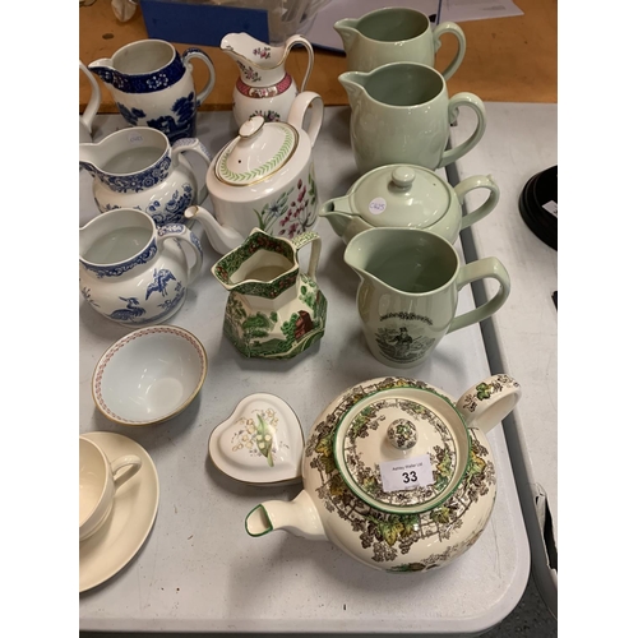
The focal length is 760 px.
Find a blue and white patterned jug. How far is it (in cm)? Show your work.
Position in the image: (144, 172)
Edge pixels: (79, 157), (207, 189)
Span in pixels = sqrt((207 - 79)^2 + (189 - 157)^2) = 132 px
True span: about 14.1 cm
Depth = focal length * true span / span in pixels = 760 * 14.1 / 132 = 81.2 cm
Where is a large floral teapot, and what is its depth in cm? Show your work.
Position in the image: (397, 474)
Edge pixels: (252, 535), (519, 394)
Span in pixels = sqrt((519 - 252)^2 + (535 - 394)^2) = 302 px
True span: about 23.3 cm
Depth = focal length * true span / span in pixels = 760 * 23.3 / 302 = 58.6 cm
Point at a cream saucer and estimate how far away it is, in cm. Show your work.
Position in the image: (121, 516)
Edge pixels: (102, 582), (138, 444)
Span in pixels = sqrt((138 - 102)^2 + (582 - 444)^2) = 143 px
True span: about 12.3 cm
Depth = focal length * true span / span in pixels = 760 * 12.3 / 143 = 65.4 cm
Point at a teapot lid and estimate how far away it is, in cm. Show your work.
Position in the image: (402, 448)
Edge pixels: (334, 438), (468, 458)
Span in pixels = sqrt((468 - 334)^2 + (458 - 438)^2) = 135 px
True span: about 10.4 cm
Depth = focal length * true span / span in pixels = 760 * 10.4 / 135 = 58.5 cm
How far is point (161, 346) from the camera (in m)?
0.75
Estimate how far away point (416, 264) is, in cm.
71.0
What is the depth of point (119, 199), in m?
0.79
